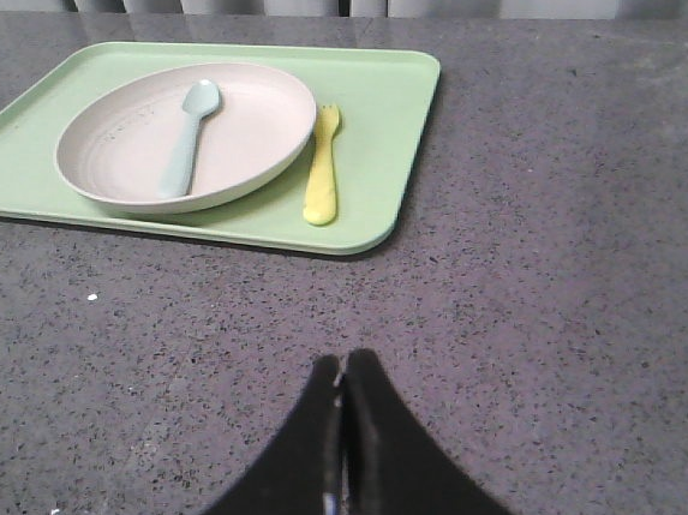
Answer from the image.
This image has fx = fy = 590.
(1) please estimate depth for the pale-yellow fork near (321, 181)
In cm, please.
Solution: 41.6
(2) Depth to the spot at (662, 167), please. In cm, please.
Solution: 40.6
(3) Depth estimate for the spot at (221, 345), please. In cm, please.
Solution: 33.0
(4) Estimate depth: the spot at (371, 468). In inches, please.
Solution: 3.0
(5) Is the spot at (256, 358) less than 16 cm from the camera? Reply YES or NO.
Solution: NO
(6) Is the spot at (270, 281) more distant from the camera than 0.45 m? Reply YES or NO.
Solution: NO
